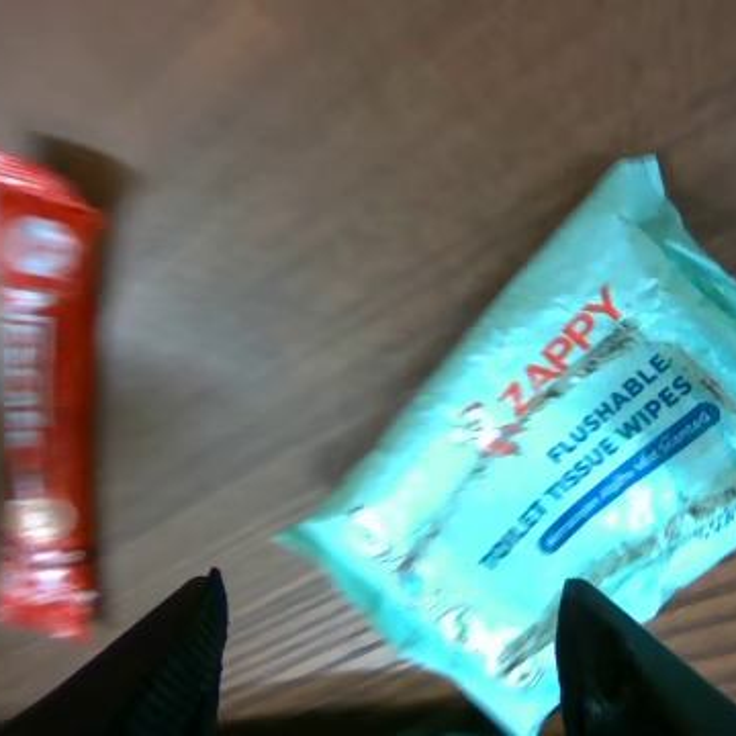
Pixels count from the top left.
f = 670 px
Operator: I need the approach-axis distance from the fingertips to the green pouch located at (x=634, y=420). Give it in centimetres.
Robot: 4.6 cm ahead.
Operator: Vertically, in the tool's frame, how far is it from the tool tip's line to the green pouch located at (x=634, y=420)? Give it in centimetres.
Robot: Moving 0.5 cm up aligns it.
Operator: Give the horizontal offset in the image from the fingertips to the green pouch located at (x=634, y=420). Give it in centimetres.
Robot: Maybe 4.9 cm right.
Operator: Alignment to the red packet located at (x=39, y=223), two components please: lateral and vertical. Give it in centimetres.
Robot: Correction is 9.2 cm left and 3.4 cm up.
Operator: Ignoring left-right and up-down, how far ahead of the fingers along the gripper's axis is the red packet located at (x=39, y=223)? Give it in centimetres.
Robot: Looks like 9.9 cm.
